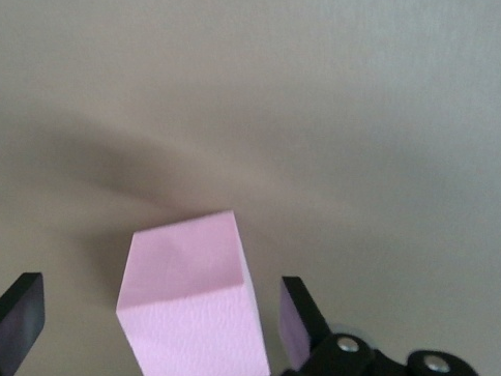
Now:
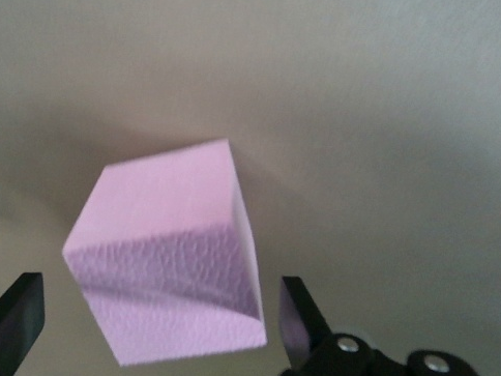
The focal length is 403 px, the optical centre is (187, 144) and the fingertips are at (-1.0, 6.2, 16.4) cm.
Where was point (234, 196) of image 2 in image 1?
[243, 262]
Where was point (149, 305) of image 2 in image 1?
[181, 350]
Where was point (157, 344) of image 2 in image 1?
out of view
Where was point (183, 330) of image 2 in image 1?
[206, 368]
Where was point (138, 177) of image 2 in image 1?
[164, 244]
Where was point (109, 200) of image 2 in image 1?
[145, 265]
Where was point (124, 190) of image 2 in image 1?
[155, 256]
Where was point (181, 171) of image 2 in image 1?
[199, 240]
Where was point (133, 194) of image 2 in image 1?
[164, 260]
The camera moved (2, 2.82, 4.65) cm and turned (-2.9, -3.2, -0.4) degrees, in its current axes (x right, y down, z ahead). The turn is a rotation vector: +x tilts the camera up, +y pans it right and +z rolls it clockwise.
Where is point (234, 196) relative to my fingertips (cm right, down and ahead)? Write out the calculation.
Match in image 1: (243, 262)
Lens distortion: small
With the camera's turn undone = (243, 262) rotated by (2.9, 3.2, 0.4) degrees = (264, 242)
Parallax in y = 242 - 196 = 46 px
Pixels from centre = 242 - 144 = 98 px
Depth = (focal length · move down - pixels from centre · move ahead) / parallax = (403 · 2.82 - 98 · 4.65) / 46 = (1136.46 - 455.7) / 46 = 680.76 / 46 = 14.8 cm
Right of the camera = (x - centre x) · depth / focal length = (234 - 187) · 14.8 / 403 = 1.7 cm
Down from the camera = (y - centre y) · depth / focal length = (196 - 144) · 14.8 / 403 = 1.9 cm
Offset = (right, down, depth) - fingertips = (1.7, 1.9, 14.8) - (-1.0, 6.2, 16.4) = (2.7, -4.3, -1.6) cm
Between the fingers? no
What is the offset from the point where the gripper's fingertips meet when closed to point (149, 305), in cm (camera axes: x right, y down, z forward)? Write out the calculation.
Match in image 1: (181, 350)
Lens distortion: small
With the camera's turn undone = (181, 350) rotated by (2.9, 3.2, 0.4) degrees = (202, 325)
Parallax in x = 202 - 149 = 53 px
Pixels from centre = 202 - 187 = 15 px
Depth = (focal length · move right - pixels from centre · move ahead) / parallax = (403 · 2 - 15 · 4.65) / 53 = (806 - 69.75) / 53 = 736.25 / 53 = 13.9 cm
Right of the camera = (x - centre x) · depth / focal length = (149 - 187) · 13.9 / 403 = -1.3 cm
Down from the camera = (y - centre y) · depth / focal length = (305 - 144) · 13.9 / 403 = 5.6 cm
Offset = (right, down, depth) - fingertips = (-1.3, 5.6, 13.9) - (-1.0, 6.2, 16.4) = (-0.3, -0.6, -2.5) cm
Between the fingers? yes
